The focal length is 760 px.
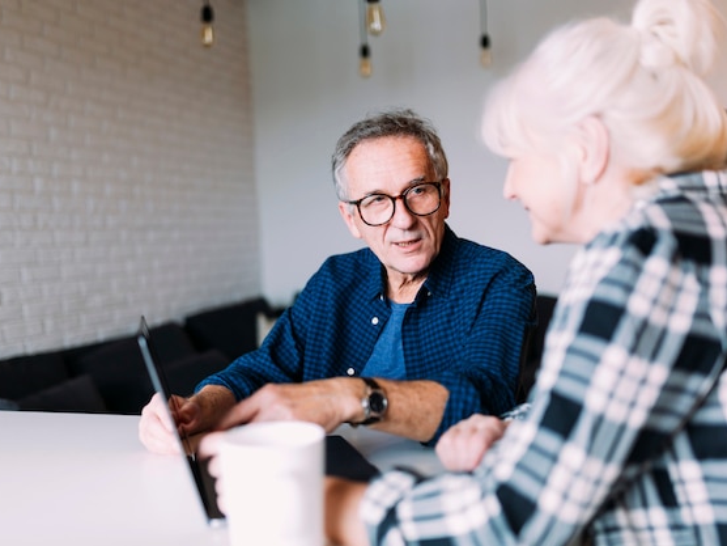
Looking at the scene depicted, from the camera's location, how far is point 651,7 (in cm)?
74

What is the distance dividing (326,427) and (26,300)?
2371 mm

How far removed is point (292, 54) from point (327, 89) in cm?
35

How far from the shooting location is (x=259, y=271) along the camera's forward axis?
4.85 meters

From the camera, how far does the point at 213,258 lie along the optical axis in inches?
169

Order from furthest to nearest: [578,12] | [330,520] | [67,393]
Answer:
[578,12]
[67,393]
[330,520]

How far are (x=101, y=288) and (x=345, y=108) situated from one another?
1.96 m

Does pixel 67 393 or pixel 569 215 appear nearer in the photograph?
pixel 569 215

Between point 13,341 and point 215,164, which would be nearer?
point 13,341

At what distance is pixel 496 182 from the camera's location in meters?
4.18

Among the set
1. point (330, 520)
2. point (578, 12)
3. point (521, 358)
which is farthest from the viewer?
point (578, 12)

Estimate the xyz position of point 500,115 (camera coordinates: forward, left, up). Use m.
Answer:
(0.78, -0.14, 0.16)

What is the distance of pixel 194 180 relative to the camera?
4099 mm

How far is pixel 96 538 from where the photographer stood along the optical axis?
0.79m

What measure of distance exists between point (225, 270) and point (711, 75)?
3864mm

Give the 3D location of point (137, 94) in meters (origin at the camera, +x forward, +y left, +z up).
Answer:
(3.63, 1.09, 0.86)

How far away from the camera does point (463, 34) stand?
4251mm

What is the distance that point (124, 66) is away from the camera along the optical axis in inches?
139

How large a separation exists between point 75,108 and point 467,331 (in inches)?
93.8

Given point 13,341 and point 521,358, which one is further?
point 13,341

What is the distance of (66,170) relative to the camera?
3.10m

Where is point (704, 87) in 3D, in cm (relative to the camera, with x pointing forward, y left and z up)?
(72, -32, 17)

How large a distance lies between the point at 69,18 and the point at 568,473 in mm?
3164
